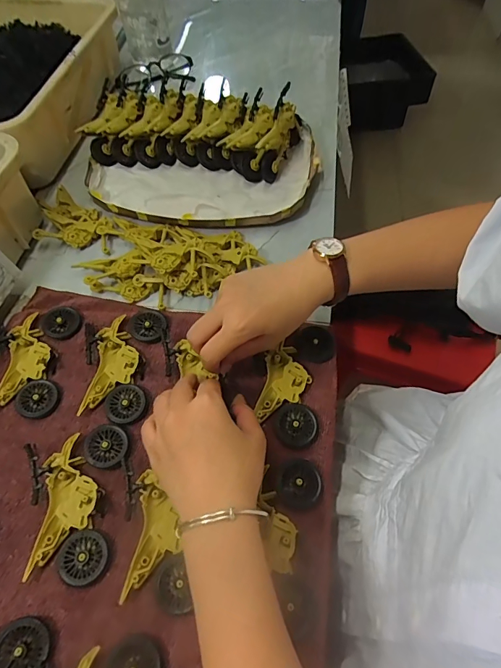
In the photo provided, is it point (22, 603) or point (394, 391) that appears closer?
point (22, 603)

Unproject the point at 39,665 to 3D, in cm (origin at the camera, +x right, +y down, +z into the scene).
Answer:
(-14.2, 22.2, 27.1)

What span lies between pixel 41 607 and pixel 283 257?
1.286 ft

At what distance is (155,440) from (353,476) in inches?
8.07

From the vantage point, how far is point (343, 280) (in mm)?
336

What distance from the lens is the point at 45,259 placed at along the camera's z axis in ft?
1.57

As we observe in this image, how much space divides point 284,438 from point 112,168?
0.43 m

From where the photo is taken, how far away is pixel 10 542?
315 millimetres

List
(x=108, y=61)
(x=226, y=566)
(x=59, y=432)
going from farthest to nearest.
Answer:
1. (x=108, y=61)
2. (x=59, y=432)
3. (x=226, y=566)

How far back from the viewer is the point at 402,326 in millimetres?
731

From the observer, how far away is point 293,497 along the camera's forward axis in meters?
0.32

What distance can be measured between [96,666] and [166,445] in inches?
6.01

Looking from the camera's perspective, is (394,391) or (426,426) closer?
(426,426)

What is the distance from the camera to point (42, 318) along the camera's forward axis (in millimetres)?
418

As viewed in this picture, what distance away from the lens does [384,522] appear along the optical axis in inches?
12.02

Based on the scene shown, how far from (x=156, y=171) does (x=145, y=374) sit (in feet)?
1.01

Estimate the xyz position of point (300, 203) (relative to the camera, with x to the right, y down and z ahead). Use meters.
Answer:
(0.060, -0.159, 0.492)

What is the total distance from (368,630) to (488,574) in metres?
0.16

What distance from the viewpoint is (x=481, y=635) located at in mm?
169

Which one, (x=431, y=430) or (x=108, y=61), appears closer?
(x=431, y=430)

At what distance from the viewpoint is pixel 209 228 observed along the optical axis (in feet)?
1.61

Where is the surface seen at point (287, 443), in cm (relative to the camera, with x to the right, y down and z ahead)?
(3.1, 9.3, 34.6)

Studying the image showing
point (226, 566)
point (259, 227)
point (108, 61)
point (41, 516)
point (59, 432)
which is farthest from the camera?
point (108, 61)
